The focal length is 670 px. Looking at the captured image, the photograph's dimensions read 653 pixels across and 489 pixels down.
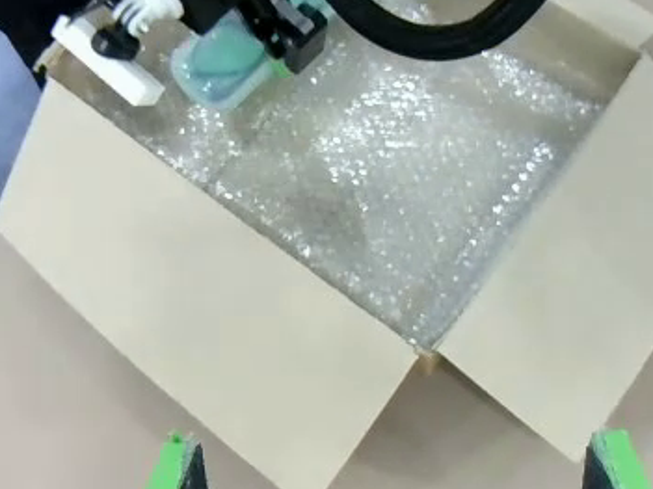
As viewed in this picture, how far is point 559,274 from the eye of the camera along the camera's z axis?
0.38m

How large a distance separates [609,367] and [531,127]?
0.663 ft

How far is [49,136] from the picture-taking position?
47.5 cm

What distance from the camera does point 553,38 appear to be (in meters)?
0.47

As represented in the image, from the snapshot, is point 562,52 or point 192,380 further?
point 562,52

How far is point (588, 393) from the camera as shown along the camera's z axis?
0.38 metres

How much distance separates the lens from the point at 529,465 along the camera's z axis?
1.428ft

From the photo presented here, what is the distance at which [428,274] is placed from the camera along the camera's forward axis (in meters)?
0.47

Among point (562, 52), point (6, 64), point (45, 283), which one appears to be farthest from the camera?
point (6, 64)

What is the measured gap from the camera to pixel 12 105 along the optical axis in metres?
1.72

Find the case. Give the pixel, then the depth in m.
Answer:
(224, 64), 0.488 m

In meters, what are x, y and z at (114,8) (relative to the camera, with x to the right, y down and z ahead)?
(-0.131, -0.144, 0.382)

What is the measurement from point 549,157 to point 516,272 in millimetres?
152

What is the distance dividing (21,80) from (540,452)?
1765 millimetres

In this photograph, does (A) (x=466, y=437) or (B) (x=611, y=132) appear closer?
(B) (x=611, y=132)

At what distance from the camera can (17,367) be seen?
51.0cm

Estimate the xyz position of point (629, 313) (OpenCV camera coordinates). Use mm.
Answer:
(188, 42, 388)

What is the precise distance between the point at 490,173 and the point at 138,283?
0.27 m
